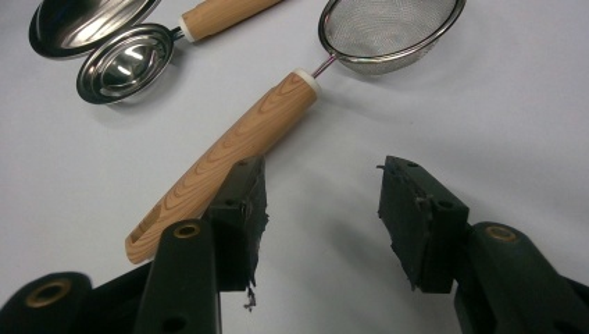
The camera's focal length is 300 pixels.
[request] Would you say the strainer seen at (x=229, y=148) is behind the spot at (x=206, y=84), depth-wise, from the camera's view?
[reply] No
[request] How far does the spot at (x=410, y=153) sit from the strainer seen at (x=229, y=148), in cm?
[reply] roughly 8.6 centimeters
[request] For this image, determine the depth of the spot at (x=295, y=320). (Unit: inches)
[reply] About 5.0 inches from the camera.
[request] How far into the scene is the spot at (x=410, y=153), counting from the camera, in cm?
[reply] 14.4 centimeters.
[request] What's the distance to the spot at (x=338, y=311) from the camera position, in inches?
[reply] I'd say 4.9 inches.
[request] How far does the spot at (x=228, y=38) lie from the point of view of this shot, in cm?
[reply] That's 20.8 centimeters.
